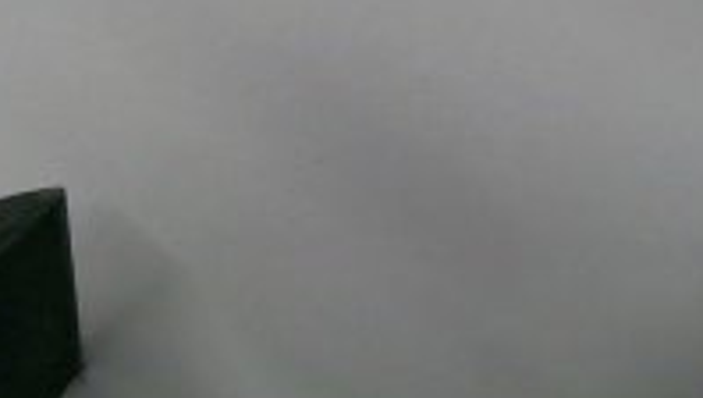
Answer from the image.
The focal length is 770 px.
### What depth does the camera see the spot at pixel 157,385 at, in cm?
10

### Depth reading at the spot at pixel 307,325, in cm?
10

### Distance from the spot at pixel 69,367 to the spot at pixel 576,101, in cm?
8

